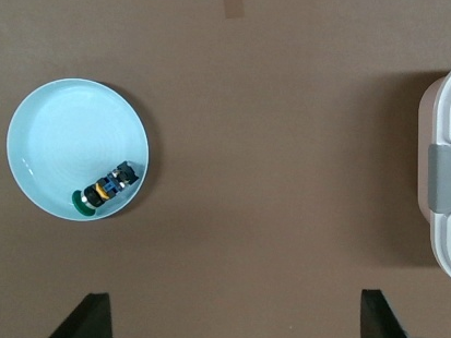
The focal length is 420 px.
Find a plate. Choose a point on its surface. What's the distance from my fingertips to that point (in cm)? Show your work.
Where the fingertips would meet: at (238, 298), depth ≈ 16.4 cm
Plate: at (55, 135), depth ≈ 55.6 cm
Forward = object depth - fingertip depth = 55.6 - 16.4 = 39.2 cm
Right of the fingertips ≈ -26.8 cm
Down from the fingertips ≈ -6.6 cm
Straight-line distance = √(forward² + right² + down²) = √(39.2² + (-26.8)² + (-6.6)²) = 47.9 cm
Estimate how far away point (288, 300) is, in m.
0.576
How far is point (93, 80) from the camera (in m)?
0.548
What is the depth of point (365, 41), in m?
0.528
